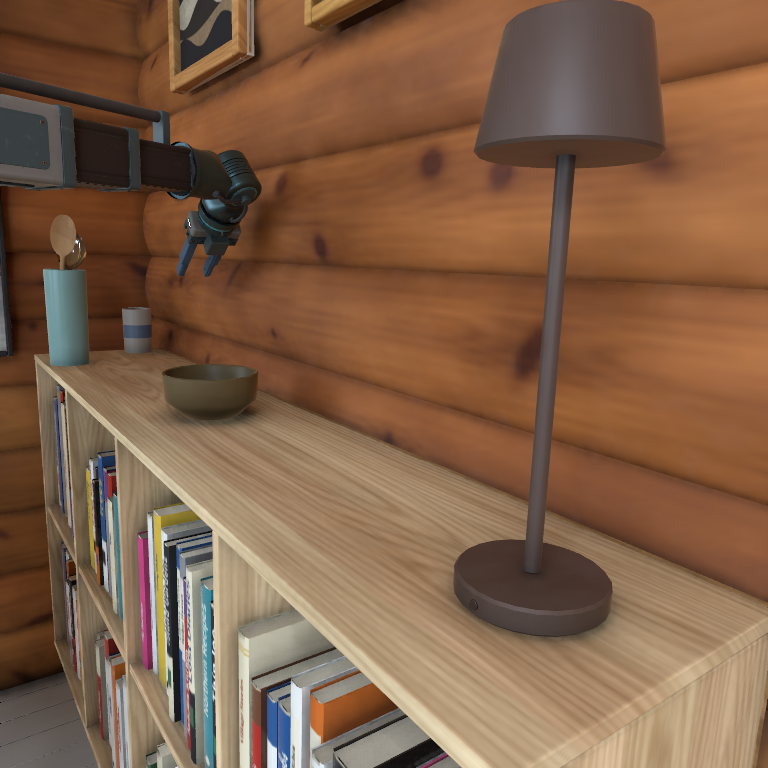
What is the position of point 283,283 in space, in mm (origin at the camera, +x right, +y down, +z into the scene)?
(-164, -164, 1051)

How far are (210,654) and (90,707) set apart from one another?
0.774m

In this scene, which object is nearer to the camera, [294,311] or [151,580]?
[151,580]

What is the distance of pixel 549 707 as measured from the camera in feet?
1.131

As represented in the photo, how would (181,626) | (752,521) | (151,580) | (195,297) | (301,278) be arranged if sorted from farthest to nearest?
(195,297)
(301,278)
(151,580)
(181,626)
(752,521)

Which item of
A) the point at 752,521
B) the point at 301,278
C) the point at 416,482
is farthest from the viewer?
the point at 301,278

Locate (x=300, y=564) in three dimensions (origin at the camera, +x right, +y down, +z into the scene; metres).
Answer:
(-0.064, 0.139, 0.495)

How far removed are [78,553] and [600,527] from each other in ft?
3.305

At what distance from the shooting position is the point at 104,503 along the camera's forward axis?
108.6 cm

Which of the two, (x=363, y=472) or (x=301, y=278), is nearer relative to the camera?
(x=363, y=472)

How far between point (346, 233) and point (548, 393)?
52.4 centimetres

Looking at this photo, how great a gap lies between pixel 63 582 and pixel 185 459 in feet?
3.413

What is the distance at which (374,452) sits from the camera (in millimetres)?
789

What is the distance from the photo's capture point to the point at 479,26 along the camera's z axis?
0.645 meters

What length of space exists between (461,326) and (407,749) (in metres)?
0.409

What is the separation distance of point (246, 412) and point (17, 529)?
990 millimetres

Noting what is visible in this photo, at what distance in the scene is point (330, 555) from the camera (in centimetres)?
51.2

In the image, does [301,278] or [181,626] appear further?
[301,278]

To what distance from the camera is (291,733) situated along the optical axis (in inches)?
20.90

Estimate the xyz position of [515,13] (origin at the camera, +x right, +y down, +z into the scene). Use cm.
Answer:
(12.4, -34.9, 60.6)

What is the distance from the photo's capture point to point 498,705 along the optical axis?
0.345 m

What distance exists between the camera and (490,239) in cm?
66.5

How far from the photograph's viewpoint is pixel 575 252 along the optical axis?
58.5 cm
